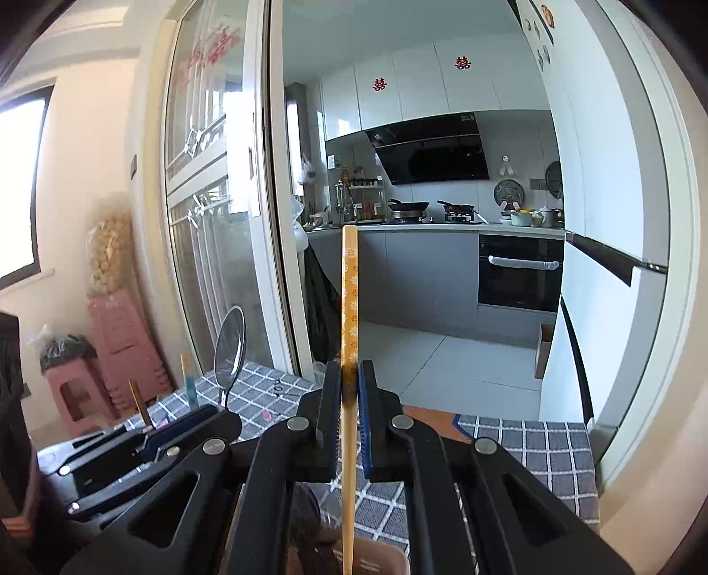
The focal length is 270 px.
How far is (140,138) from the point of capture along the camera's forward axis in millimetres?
735

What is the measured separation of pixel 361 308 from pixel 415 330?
0.490m

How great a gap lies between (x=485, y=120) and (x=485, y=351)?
5.358ft

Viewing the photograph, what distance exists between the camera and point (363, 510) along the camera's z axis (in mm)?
243

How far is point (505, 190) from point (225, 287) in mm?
2016

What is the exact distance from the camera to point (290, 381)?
532 millimetres

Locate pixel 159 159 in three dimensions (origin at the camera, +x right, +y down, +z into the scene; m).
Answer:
(-0.753, -0.574, 0.791)

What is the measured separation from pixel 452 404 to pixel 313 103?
8.578 feet

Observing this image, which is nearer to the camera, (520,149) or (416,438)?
(416,438)

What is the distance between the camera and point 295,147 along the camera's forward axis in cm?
223.4

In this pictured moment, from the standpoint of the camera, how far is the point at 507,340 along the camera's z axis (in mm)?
1584

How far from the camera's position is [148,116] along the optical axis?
704mm

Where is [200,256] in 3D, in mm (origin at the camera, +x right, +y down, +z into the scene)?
(-439, -137, 729)

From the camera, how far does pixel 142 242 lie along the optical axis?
2.974ft

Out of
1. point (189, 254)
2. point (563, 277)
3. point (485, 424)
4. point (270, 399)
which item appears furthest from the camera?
point (563, 277)

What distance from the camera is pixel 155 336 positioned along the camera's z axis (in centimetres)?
124.1

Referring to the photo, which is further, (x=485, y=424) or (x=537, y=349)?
(x=537, y=349)

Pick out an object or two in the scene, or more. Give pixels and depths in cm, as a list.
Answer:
- chopstick [350,310]: 12.5 cm
